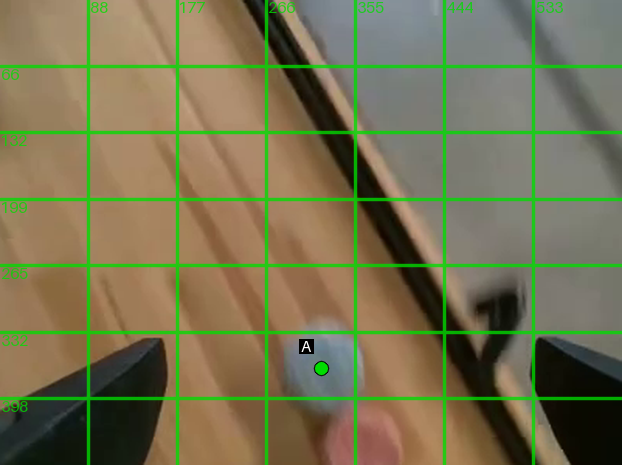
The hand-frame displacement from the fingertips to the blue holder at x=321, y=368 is 0.4 cm left, 14.5 cm down and 23.1 cm forward.
